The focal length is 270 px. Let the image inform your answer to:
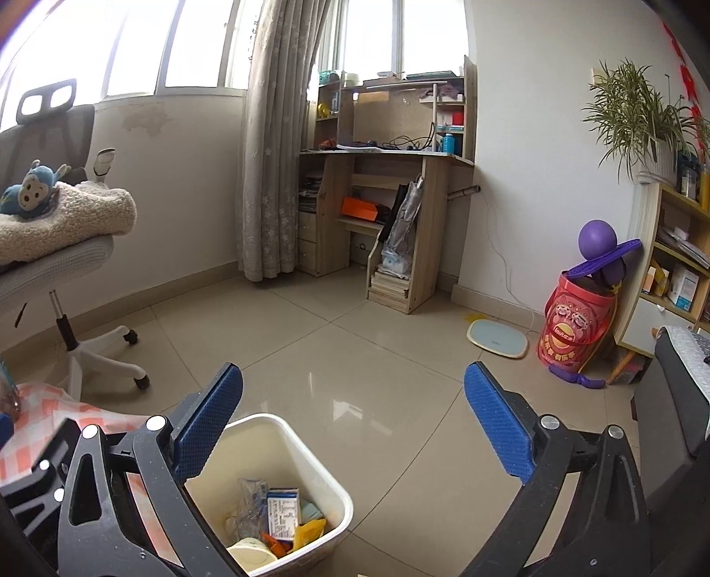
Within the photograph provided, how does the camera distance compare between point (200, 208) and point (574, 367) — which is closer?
point (574, 367)

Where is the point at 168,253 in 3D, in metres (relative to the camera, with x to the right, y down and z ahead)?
(-0.962, -0.191, 1.167)

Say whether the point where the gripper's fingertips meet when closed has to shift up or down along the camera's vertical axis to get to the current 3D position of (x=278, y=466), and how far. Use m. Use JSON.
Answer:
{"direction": "down", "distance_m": 0.268}

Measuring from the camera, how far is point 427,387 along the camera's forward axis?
0.81 meters

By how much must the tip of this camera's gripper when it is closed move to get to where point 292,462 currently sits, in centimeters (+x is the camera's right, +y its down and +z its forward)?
(-10.3, 24.6, 24.6)

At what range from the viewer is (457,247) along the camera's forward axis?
133.2 cm

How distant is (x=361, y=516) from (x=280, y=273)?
4.519 ft

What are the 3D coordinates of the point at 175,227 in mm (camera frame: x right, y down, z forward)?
(-921, -320, 1159)

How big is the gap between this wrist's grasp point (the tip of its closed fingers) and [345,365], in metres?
0.80

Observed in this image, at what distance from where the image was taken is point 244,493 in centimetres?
36.0

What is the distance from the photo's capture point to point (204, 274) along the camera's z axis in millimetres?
1358

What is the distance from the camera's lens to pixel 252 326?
3.497 ft

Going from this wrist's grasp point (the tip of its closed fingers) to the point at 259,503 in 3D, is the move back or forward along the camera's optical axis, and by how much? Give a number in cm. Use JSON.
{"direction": "forward", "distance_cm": 21.8}

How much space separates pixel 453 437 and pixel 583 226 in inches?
36.29

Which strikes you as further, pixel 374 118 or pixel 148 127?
pixel 374 118

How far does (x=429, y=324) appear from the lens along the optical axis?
1.17m

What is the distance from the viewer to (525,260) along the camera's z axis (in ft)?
3.49

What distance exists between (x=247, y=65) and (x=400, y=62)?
91.8 cm

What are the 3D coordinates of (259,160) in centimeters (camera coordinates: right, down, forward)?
(-44.8, -61.2, 112.7)

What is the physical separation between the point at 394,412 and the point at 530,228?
3.116 ft

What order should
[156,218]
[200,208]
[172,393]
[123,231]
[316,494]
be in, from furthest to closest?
[200,208], [156,218], [172,393], [123,231], [316,494]

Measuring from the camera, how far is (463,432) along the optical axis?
637 millimetres

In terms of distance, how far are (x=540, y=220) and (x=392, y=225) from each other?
677 millimetres

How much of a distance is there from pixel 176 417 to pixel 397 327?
1094mm

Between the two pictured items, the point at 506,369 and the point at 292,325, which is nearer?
the point at 506,369

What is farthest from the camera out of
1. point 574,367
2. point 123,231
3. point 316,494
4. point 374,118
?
point 374,118

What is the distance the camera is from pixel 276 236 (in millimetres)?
1346
